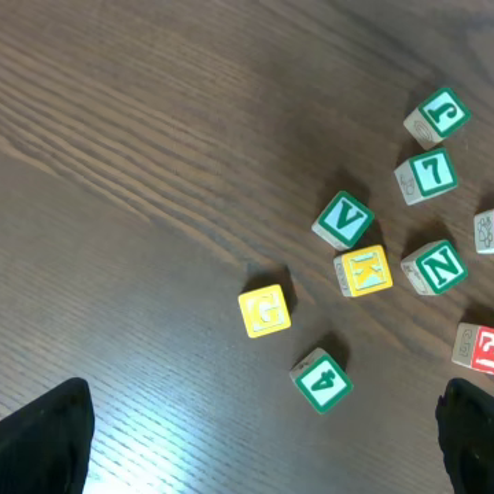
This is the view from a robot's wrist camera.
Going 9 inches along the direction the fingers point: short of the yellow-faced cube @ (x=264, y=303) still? no
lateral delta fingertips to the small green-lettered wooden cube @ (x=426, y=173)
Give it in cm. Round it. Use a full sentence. The left-right offset of the small green-lettered wooden cube @ (x=426, y=173) with respect to the end effector is 12 centimetres to the right.
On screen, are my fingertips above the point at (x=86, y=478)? Yes.
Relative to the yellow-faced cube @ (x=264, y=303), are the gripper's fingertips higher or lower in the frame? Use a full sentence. The gripper's fingertips are lower in the frame.
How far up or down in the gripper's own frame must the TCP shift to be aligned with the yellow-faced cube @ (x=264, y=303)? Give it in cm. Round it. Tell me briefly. Move 10 centimetres down.
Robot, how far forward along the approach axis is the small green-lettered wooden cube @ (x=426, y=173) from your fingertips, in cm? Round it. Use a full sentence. Only counting the approach direction, the small green-lettered wooden cube @ (x=426, y=173) is forward of the fingertip plane by 24 centimetres.
